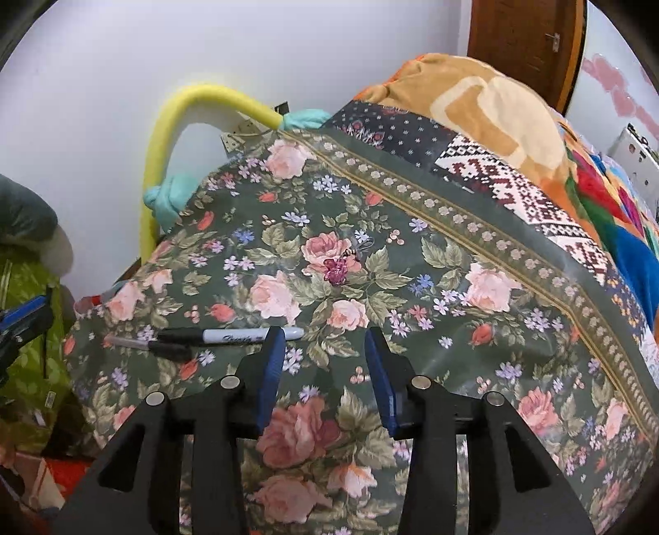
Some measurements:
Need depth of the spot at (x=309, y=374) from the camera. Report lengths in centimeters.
Approximately 18.1 cm
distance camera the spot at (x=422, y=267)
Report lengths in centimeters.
Approximately 23.2 cm
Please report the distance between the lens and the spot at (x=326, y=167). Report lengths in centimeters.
Approximately 29.1 cm
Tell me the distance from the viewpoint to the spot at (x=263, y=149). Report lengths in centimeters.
Approximately 28.9 cm
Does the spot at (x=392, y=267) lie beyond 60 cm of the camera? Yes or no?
No
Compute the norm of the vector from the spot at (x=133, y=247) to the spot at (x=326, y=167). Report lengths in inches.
Approximately 32.9 in
